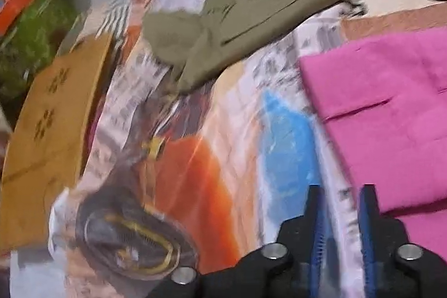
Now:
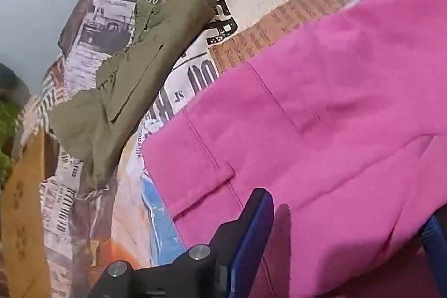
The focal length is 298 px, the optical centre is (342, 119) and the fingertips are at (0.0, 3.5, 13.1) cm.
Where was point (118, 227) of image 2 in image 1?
[210, 126]
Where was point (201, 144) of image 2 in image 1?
[366, 72]
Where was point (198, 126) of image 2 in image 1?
[364, 60]
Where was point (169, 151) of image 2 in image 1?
[337, 69]
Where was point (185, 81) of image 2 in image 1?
[314, 35]
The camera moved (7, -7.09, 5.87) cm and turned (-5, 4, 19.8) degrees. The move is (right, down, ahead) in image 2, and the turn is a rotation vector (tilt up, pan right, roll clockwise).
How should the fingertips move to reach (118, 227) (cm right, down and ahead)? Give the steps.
In image 1: (210, 126)
Lens distortion: too large to triangulate
Depth by eye ≈ 20.6 cm
Right of the camera ≈ -21.1 cm
Down from the camera ≈ 10.1 cm
Offset = (right, down, depth) - fingertips = (-21.1, 10.1, 20.6) - (0.0, 3.5, 13.1) = (-21.1, 6.6, 7.5) cm
Would closing now pinch that exact spot? no
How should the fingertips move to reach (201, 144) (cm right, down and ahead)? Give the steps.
In image 1: (366, 72)
Lens distortion: too large to triangulate
Depth by eye ≈ 16.8 cm
Right of the camera ≈ -8.7 cm
Down from the camera ≈ 1.5 cm
Offset = (right, down, depth) - fingertips = (-8.7, 1.5, 16.8) - (0.0, 3.5, 13.1) = (-8.7, -2.0, 3.7) cm
Would closing now pinch that exact spot? no
